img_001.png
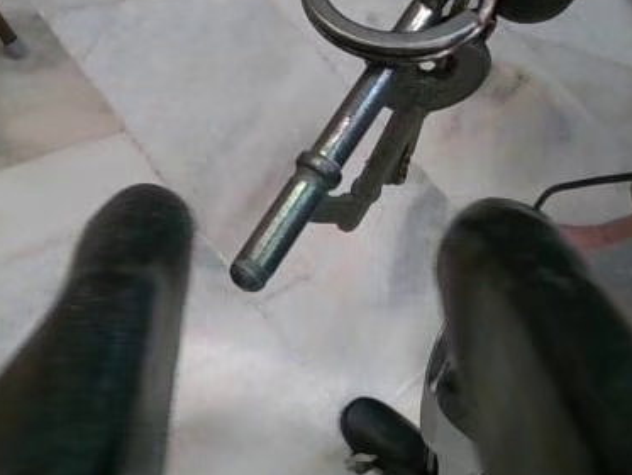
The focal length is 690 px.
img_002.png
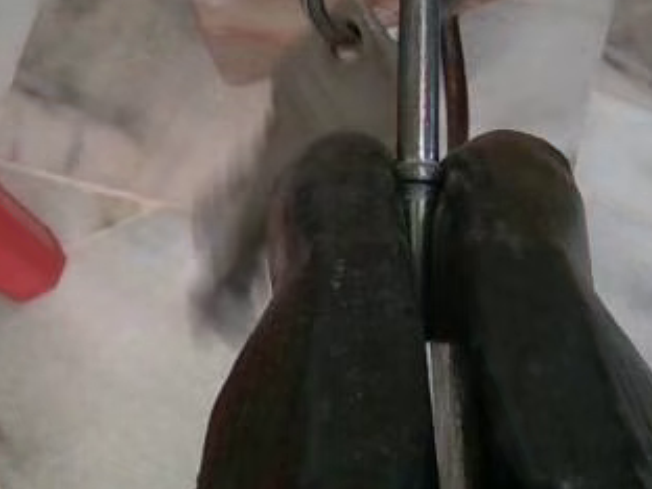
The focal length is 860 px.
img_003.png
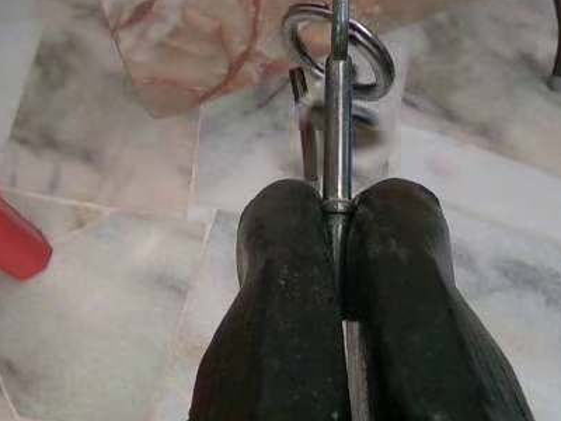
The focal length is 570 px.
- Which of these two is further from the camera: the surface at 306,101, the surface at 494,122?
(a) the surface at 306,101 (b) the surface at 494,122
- (b) the surface at 494,122
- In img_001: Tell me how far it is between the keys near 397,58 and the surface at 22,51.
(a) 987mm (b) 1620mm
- (a) 987mm
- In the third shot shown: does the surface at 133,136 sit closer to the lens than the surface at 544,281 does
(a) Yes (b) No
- (b) No
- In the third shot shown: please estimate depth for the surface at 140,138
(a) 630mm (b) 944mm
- (b) 944mm
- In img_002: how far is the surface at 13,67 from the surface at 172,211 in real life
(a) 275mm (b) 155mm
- (a) 275mm
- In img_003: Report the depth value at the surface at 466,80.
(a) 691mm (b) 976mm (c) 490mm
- (b) 976mm
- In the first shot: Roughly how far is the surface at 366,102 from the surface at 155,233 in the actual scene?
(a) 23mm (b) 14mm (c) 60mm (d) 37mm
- (d) 37mm
